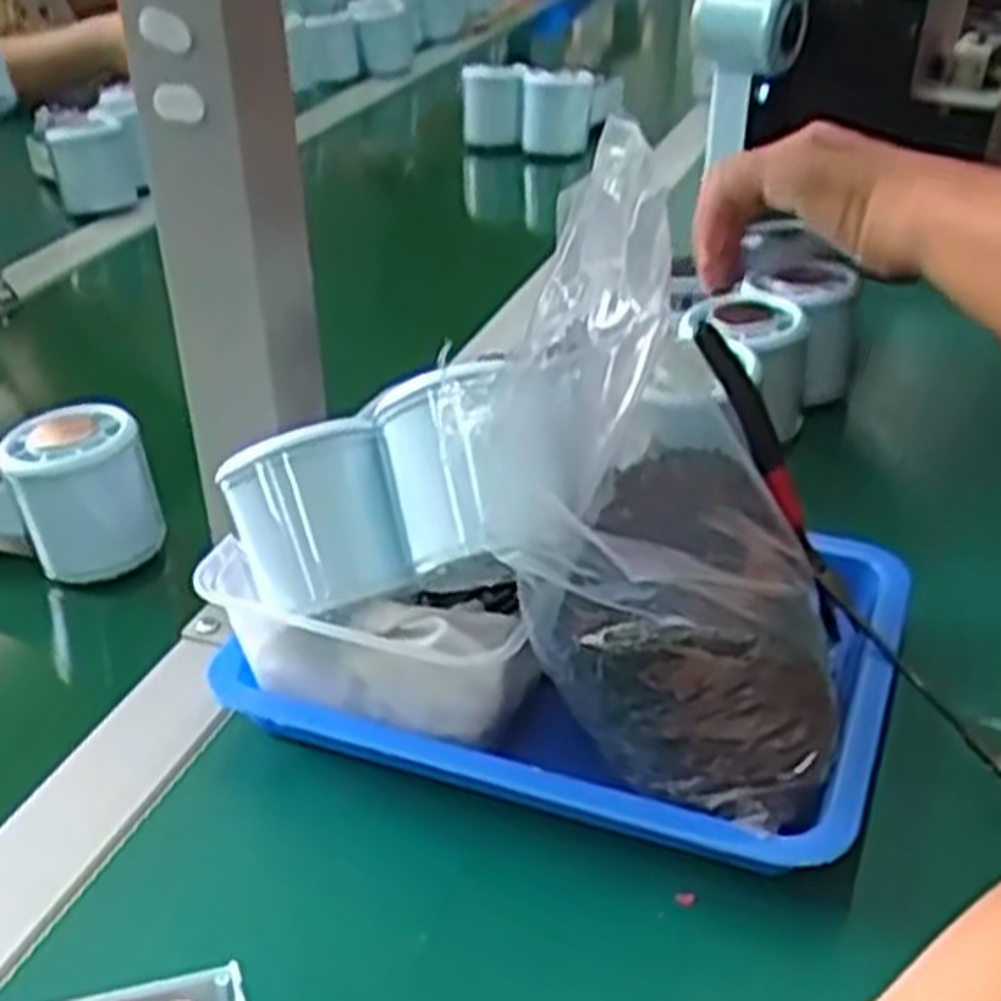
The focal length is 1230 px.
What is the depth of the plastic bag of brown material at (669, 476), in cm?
37.3
